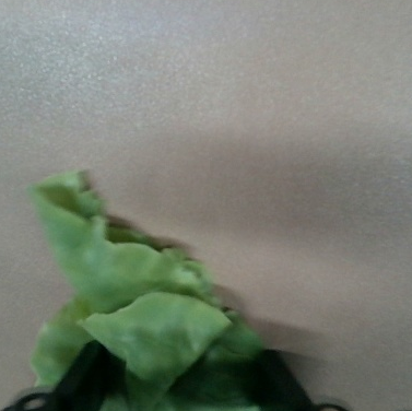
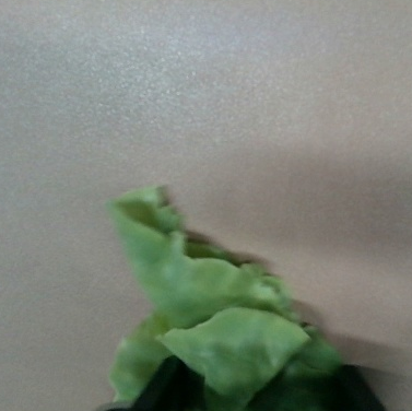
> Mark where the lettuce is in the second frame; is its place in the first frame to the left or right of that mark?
left
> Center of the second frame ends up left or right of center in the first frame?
left
